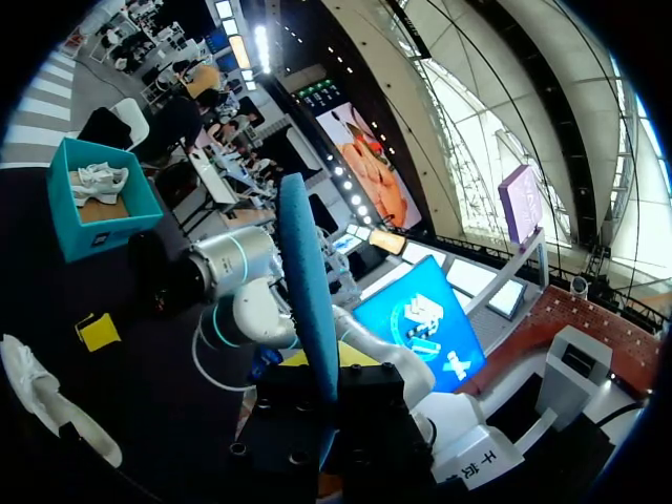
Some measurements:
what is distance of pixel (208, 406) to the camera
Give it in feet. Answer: approximately 1.5 ft
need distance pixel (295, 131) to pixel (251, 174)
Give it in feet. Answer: approximately 9.7 ft
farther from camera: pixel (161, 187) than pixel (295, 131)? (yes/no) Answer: no
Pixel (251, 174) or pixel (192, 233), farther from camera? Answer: pixel (251, 174)
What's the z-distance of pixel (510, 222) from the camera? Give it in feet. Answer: approximately 5.1 ft
